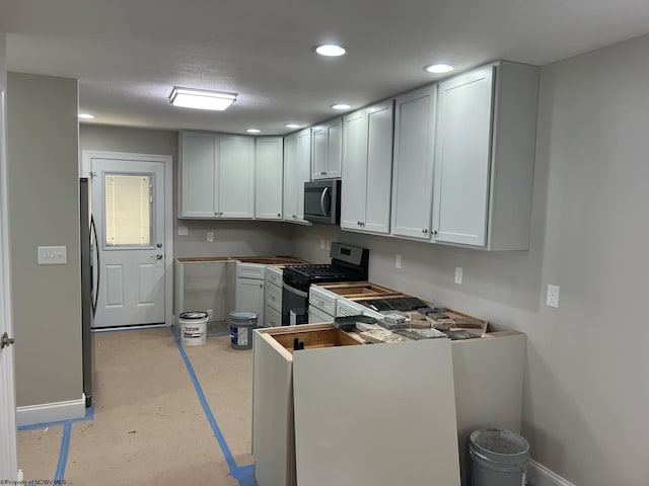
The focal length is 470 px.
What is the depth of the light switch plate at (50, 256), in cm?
319.1
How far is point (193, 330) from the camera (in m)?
5.031
